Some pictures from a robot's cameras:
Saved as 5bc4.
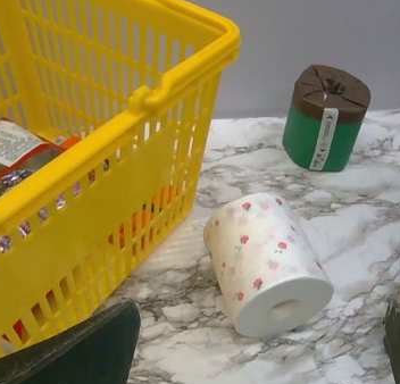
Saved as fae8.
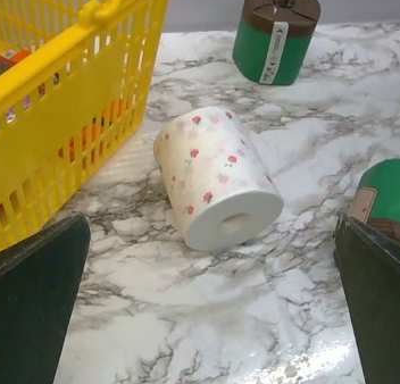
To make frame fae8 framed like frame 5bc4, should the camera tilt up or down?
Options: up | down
up

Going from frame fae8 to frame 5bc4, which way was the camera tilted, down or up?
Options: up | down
up

